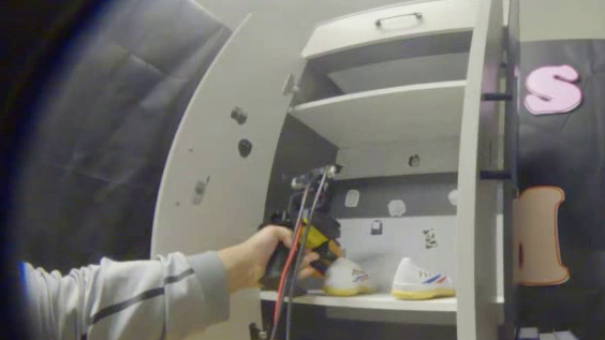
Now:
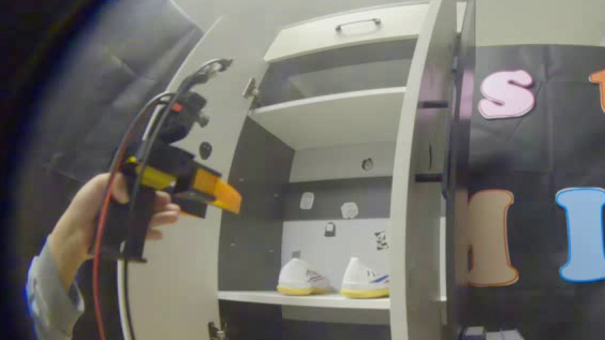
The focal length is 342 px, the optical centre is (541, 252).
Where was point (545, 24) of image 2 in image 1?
[582, 19]
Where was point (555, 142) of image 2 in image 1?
[604, 138]
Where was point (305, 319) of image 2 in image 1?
[350, 319]
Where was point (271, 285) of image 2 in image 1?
[316, 286]
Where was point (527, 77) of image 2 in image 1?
[572, 72]
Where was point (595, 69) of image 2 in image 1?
out of view
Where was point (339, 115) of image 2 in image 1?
[384, 112]
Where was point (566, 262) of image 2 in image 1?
out of view
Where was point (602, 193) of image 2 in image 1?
out of view
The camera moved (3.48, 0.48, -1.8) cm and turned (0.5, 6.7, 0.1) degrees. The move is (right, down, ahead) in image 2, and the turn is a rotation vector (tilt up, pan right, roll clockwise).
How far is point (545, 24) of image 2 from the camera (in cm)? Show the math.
Match in image 1: (582, 19)
Lens distortion: too large to triangulate
Depth by eye ≈ 209.4 cm
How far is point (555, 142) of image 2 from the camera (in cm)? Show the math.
Match in image 1: (604, 138)
Lens distortion: too large to triangulate
Depth by eye ≈ 106.1 cm
